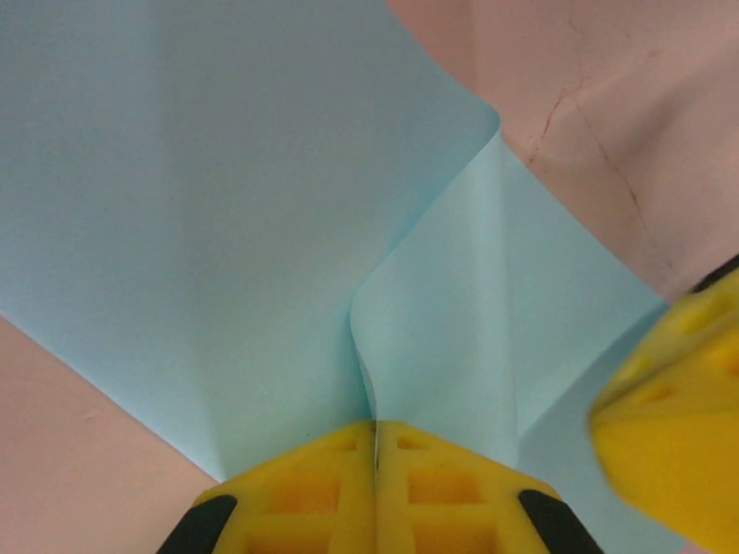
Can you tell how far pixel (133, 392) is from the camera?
Depth: 8.1 centimetres.
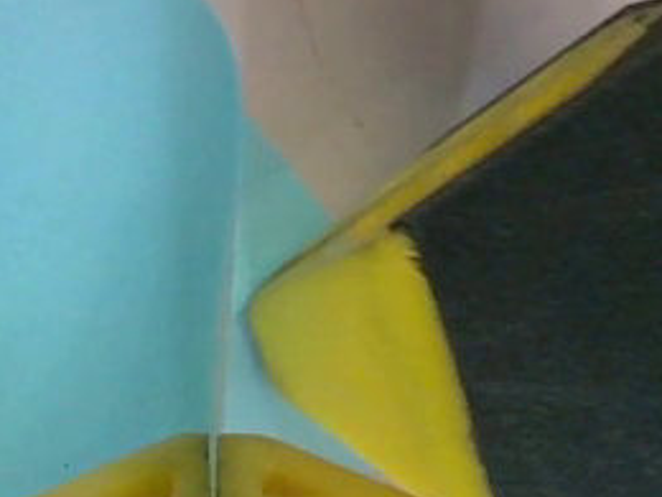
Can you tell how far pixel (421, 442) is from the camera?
Depth: 11.5 centimetres.
